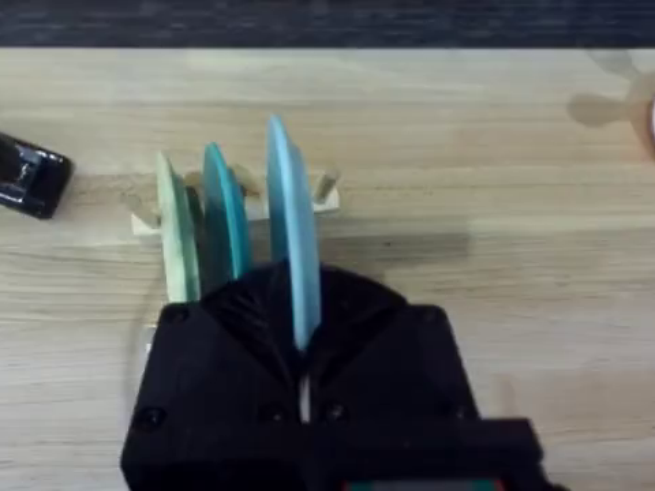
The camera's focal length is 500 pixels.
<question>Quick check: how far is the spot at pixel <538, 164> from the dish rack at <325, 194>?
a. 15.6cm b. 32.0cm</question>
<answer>a</answer>
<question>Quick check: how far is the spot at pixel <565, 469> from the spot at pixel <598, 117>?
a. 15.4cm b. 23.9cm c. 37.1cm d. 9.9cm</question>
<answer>b</answer>
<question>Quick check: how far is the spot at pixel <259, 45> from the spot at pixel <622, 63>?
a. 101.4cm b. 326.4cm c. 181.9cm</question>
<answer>a</answer>
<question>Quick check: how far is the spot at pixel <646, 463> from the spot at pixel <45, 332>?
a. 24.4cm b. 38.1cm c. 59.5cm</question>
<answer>b</answer>
